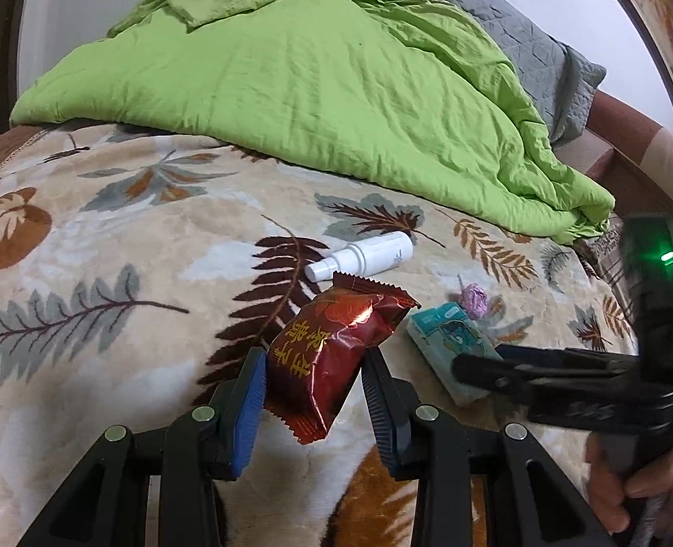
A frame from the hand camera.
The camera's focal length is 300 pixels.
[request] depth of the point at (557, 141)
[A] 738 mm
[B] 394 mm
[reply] A
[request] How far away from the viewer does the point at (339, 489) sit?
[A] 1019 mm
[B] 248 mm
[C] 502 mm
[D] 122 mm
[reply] D
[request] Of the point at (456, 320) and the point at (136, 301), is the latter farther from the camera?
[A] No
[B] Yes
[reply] A
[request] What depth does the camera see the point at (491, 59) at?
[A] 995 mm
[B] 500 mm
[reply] B
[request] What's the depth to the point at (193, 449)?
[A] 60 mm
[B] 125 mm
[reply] A
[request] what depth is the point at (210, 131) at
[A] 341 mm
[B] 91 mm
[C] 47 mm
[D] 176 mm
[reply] A
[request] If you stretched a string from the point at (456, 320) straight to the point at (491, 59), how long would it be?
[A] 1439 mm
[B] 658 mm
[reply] B
